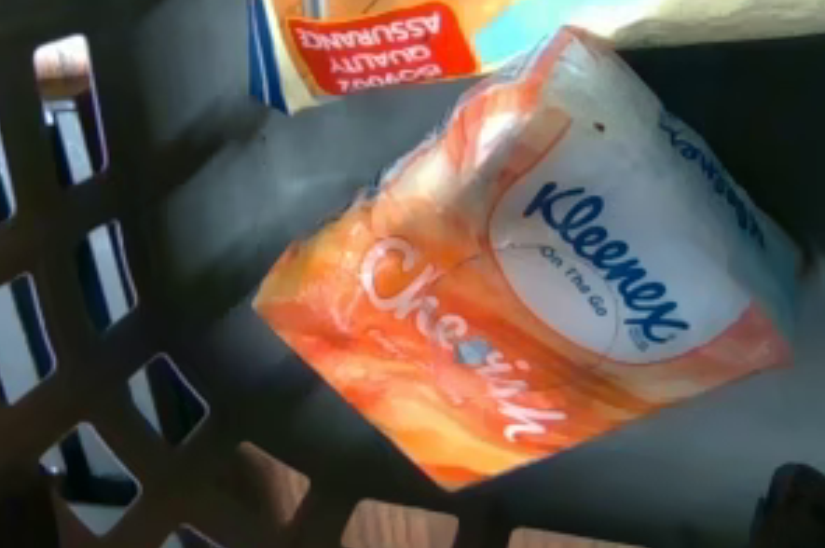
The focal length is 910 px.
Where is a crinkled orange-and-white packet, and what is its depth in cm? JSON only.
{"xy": [543, 289], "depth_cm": 12.9}
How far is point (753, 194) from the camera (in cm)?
14.9
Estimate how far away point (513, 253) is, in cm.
12.8
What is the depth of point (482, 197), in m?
0.126
